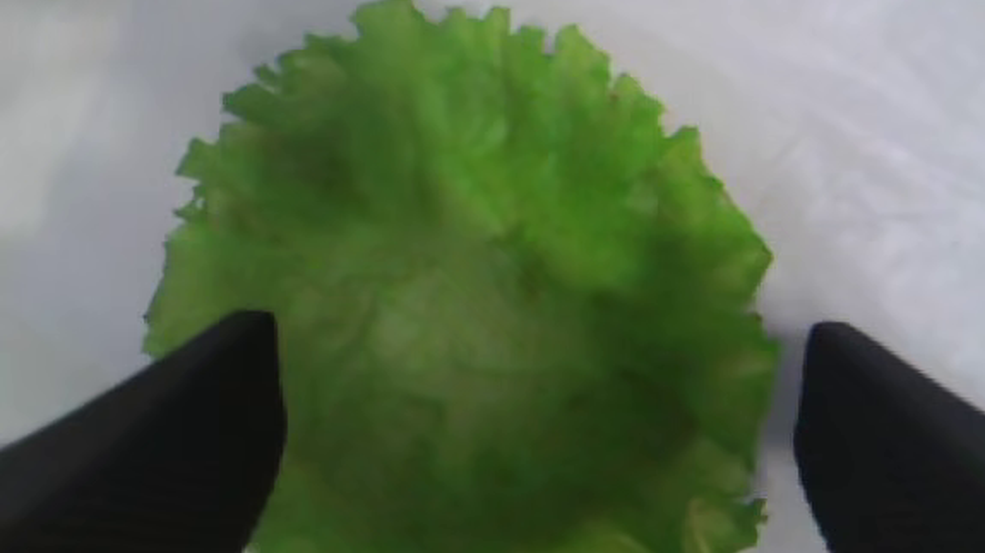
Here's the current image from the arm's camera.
my fingertips and the bright green frilly lettuce: how far apart?

2.5 centimeters.

